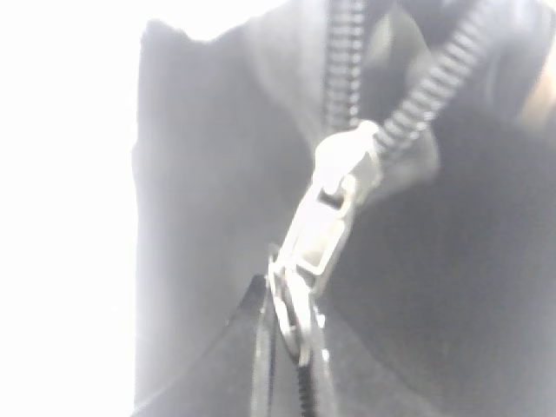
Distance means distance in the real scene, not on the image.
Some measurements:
The Euclidean distance from the spot at (253, 392) to the spot at (266, 324) measures 0.024 meters.
The Euclidean distance from the spot at (257, 303) to the spot at (270, 306) measures 0.003 meters.
The Euclidean distance from the spot at (230, 373) to the spot at (216, 363) measures 0.005 meters.
